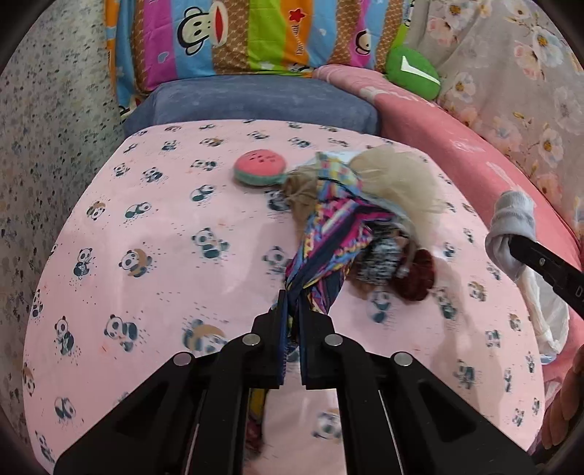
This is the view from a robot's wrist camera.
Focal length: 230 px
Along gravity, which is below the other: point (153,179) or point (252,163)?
point (153,179)

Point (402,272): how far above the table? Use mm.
28

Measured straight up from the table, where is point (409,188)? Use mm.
58

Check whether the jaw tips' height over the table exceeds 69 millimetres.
No.

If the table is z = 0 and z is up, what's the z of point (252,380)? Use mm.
87

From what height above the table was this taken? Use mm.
167

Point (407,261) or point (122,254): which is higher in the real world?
point (407,261)

